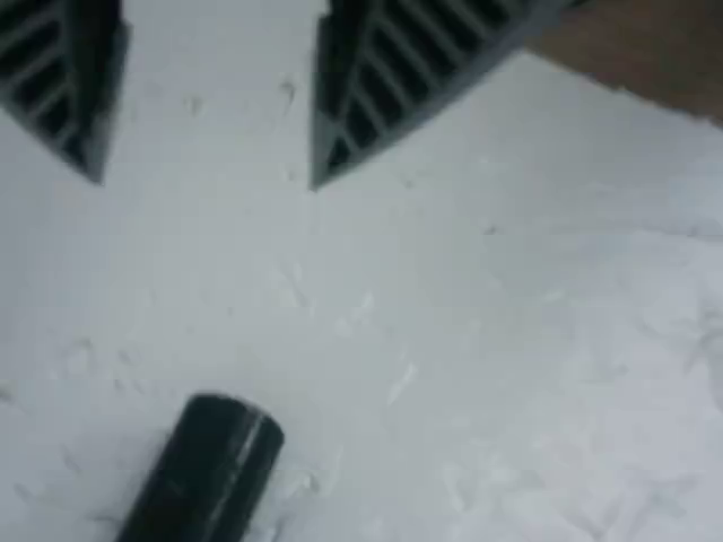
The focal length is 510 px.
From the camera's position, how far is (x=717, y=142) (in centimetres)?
17.7

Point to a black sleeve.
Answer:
[205, 470]
